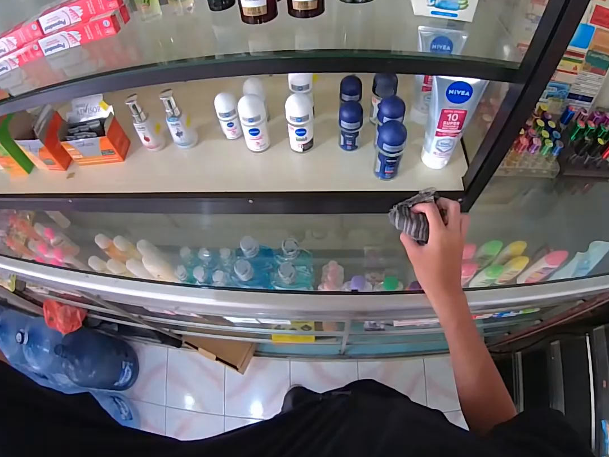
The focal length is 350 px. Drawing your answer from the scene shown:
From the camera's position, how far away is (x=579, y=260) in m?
0.591

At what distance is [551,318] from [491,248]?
410mm

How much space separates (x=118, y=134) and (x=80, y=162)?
11.0 cm

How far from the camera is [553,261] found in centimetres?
57.7

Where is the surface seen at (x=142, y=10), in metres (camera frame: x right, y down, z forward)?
(-0.229, -0.280, 0.358)

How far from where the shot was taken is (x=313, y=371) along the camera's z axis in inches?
53.91

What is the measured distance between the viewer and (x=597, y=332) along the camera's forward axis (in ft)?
2.175

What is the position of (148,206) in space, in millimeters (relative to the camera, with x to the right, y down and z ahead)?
(-402, -48, 826)

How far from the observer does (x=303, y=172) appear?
543 millimetres

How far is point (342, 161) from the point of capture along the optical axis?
0.531m

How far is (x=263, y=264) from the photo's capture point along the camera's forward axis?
2.194ft

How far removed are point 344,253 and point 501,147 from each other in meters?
0.828

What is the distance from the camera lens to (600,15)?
36.2cm

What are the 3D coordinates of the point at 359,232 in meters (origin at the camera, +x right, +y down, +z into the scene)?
(0.189, 0.015, 1.188)

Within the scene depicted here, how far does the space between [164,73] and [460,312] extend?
557 millimetres

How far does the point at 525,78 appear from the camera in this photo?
288mm
